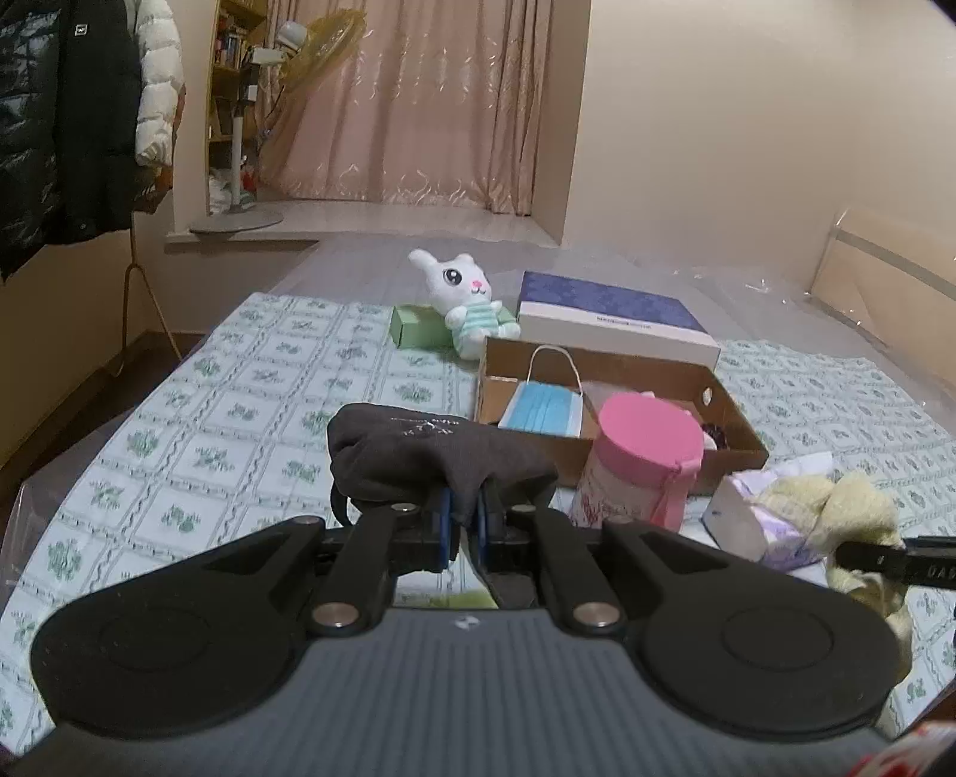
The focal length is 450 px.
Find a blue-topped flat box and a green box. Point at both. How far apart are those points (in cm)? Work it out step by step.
Blue-topped flat box: at (610, 317), depth ≈ 73.0 cm
Green box: at (419, 326), depth ≈ 67.4 cm
Gap in the image plane ≈ 31.8 cm
Depth gap = 73.0 - 67.4 = 5.6 cm
Distance = √(gap in the image plane² + depth gap²) = √(31.8² + 5.6²) = 32.3 cm
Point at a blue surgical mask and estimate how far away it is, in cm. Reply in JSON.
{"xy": [545, 406], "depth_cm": 56.0}
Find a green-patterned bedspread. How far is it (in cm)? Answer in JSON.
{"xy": [238, 381], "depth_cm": 53.3}
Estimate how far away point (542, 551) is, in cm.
8.0
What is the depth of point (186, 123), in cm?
124.2
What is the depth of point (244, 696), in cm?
3.8
